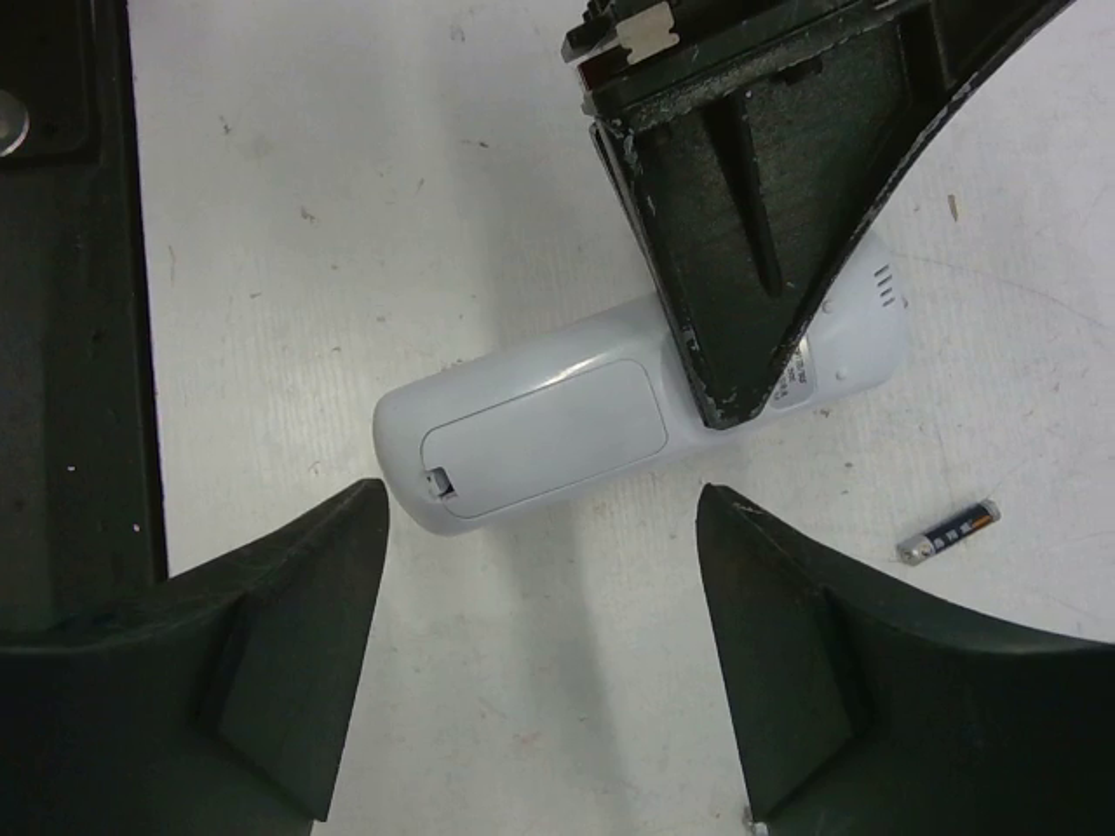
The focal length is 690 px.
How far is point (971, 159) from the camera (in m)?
0.306
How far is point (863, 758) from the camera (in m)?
0.074
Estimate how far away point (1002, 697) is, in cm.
5.1
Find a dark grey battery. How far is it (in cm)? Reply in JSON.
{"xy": [924, 547], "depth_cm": 26.9}
